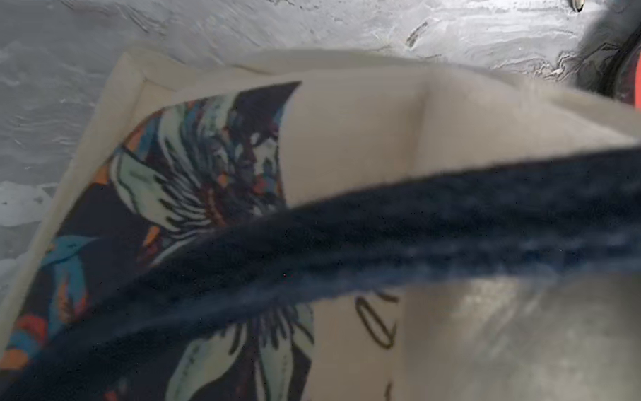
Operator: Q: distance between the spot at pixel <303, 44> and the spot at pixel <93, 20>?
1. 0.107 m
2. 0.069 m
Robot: 1
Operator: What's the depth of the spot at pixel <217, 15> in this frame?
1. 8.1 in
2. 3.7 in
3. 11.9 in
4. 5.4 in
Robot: 3
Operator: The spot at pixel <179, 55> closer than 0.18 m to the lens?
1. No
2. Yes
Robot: 1
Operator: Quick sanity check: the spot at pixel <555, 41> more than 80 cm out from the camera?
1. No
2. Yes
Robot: 1
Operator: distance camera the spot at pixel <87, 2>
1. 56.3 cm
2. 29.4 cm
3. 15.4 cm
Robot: 2
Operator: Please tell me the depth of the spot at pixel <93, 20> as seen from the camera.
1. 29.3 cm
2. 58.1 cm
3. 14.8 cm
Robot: 1
